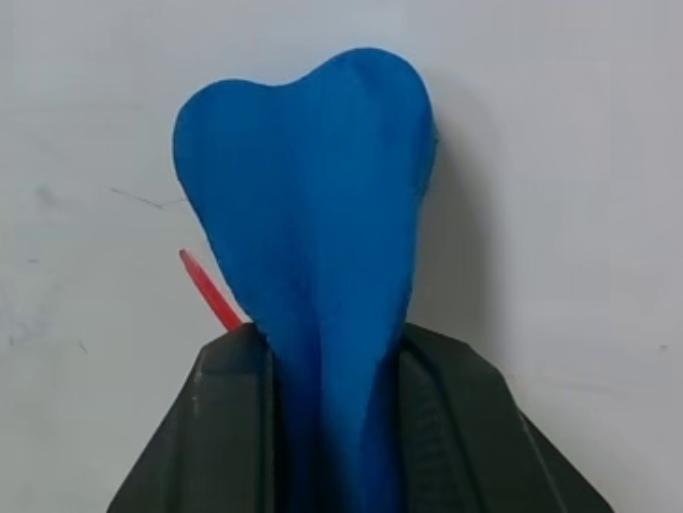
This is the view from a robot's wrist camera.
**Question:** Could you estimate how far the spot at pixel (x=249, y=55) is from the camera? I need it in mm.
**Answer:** Approximately 117 millimeters.

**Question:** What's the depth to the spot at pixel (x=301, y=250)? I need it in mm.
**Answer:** 92 millimeters, roughly.

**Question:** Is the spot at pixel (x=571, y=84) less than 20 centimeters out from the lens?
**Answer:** Yes.

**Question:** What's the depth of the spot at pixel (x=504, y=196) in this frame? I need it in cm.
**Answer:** I'd estimate 11.9 centimeters.

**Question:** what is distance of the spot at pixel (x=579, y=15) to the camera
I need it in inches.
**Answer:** I'd say 4.3 inches.

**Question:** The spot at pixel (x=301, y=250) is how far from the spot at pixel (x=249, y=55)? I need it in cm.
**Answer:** About 4.2 centimeters, straight-line.

